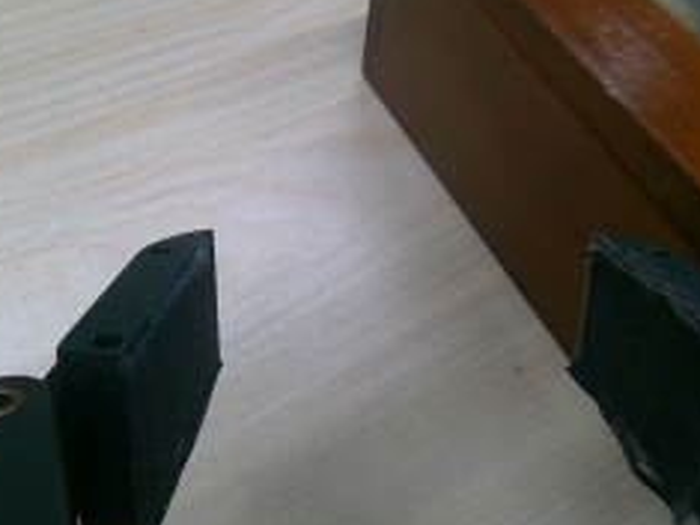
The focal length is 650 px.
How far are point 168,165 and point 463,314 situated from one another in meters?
0.080

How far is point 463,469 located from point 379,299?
40 mm

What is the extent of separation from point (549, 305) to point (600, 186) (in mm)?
37

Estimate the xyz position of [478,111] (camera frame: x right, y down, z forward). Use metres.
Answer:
(0.027, -0.032, 0.136)

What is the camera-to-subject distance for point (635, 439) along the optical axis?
8.4 centimetres

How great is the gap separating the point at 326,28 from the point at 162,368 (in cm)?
13.8

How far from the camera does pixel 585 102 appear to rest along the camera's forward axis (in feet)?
0.353

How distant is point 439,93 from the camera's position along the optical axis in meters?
0.147

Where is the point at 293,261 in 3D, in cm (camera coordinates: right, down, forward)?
(-1.3, 0.0, 15.0)

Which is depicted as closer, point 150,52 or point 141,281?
point 141,281

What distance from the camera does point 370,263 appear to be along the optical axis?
15.1 centimetres

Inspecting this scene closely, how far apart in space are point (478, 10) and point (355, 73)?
61 millimetres

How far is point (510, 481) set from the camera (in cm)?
13.0

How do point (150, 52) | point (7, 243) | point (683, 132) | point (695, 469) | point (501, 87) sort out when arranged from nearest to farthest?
point (695, 469) → point (683, 132) → point (501, 87) → point (7, 243) → point (150, 52)

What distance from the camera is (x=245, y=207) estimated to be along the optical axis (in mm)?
156

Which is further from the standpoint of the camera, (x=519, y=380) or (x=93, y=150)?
(x=93, y=150)

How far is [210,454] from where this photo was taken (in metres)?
0.128

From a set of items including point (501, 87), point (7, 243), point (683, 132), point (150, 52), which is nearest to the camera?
point (683, 132)

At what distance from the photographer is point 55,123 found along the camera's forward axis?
164mm

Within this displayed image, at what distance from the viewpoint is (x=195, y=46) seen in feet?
0.591

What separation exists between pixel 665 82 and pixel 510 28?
29 mm

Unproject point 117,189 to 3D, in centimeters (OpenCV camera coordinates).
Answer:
(-5.6, -1.8, 15.6)
